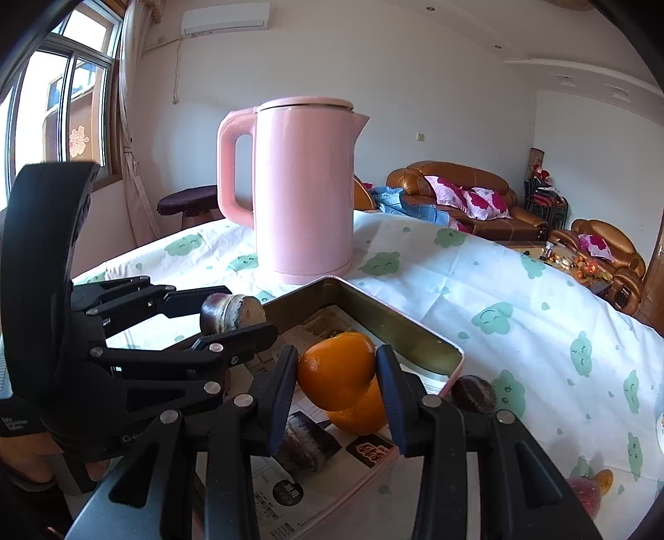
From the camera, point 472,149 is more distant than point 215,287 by 245.0 centimetres.
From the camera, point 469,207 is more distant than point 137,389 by 209.0 centimetres.
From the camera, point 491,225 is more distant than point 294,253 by 179.0 centimetres.
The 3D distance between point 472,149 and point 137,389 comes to 364.9 centimetres.
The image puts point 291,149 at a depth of 24.7 centimetres.
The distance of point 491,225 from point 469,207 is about 29.1 centimetres.
